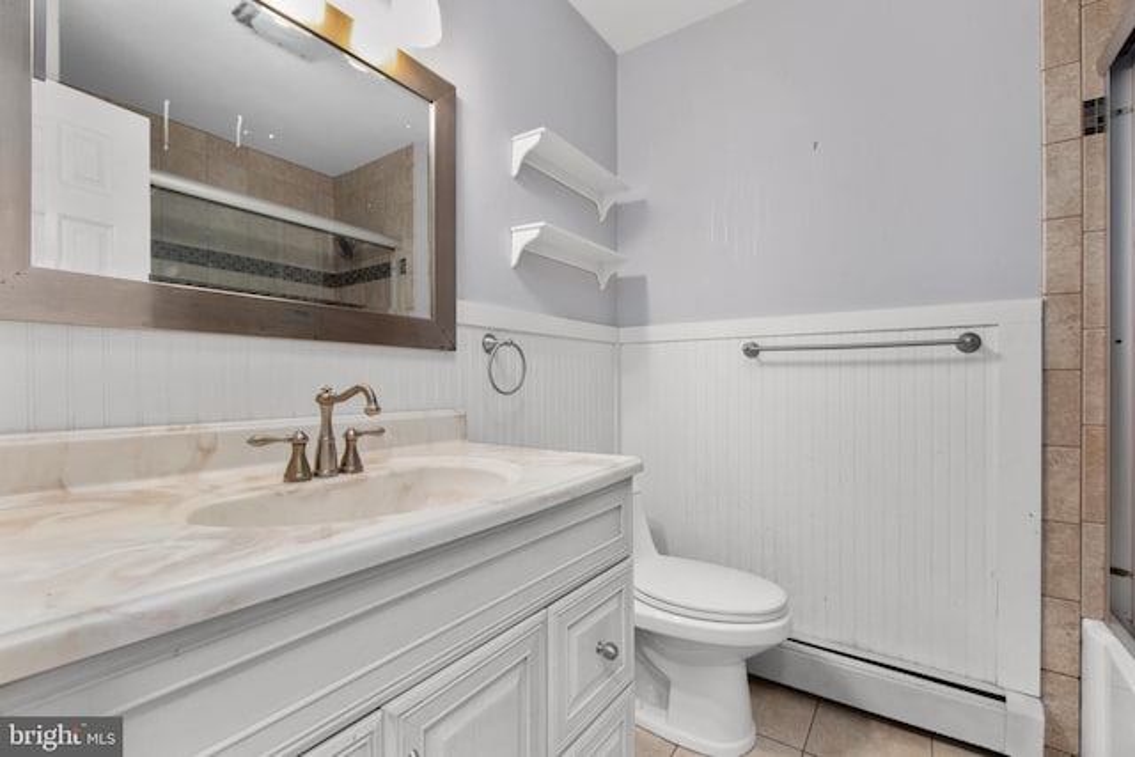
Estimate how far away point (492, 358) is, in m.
1.498
